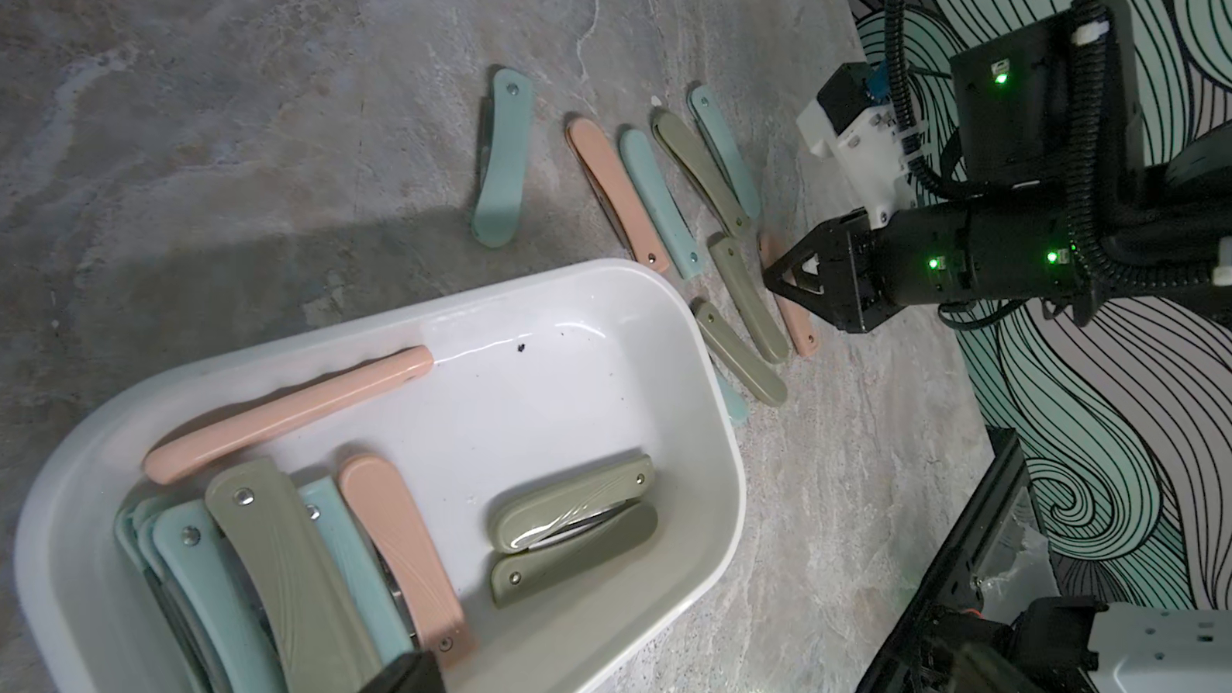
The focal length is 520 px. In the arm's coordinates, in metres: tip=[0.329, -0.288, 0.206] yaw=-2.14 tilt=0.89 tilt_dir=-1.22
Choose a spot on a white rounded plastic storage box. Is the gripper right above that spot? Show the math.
White rounded plastic storage box: at (604, 389)
Going straight down, the gripper lands at: (444, 559)
Offset right in the picture ≈ 0.082 m
Offset up in the picture ≈ 0.086 m
Picture right, in the arm's axes = (cos(yaw), sin(yaw)) = (cos(-2.14), sin(-2.14)) = (-0.539, -0.842)
Picture up, in the arm's axes = (-sin(yaw), cos(yaw)) = (0.842, -0.539)
Move = offset right × picture right + offset up × picture up = 0.082 × (-0.539, -0.842) + 0.086 × (0.842, -0.539) = (0.028, -0.115) m
Goal = tip + move = (0.329, -0.288) + (0.028, -0.115) = (0.357, -0.403) m
Length of the move = √(0.028² + (-0.115)²) = 0.118 m
Lined up (within 0.02 m)? 0.118 ≥ 0.02, so no
